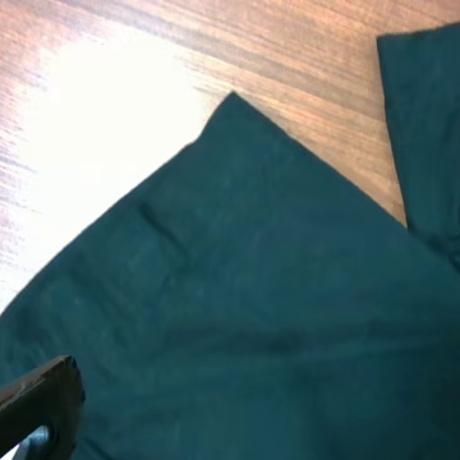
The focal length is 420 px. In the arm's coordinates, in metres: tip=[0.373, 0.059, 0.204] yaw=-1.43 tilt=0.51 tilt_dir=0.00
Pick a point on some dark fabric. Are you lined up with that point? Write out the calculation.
Dark fabric: at (299, 281)
Where the gripper would land: (260, 292)
Offset right in the picture ≈ 0.029 m
Offset up in the picture ≈ 0.007 m
Picture right, in the arm's axes = (cos(yaw), sin(yaw)) = (cos(-1.43), sin(-1.43)) = (0.140, -0.990)
Picture up, in the arm's axes = (-sin(yaw), cos(yaw)) = (0.990, 0.140)
Move = offset right · picture right + offset up · picture up = 0.029 · (0.140, -0.990) + 0.007 · (0.990, 0.140) = (0.011, -0.028) m
Target = tip + move = (0.373, 0.059) + (0.011, -0.028) = (0.384, 0.031) m
Length of the move = √(0.011² + (-0.028)²) = 0.030 m
Lined up (within 0.02 m)? 0.030 ≥ 0.02, so no
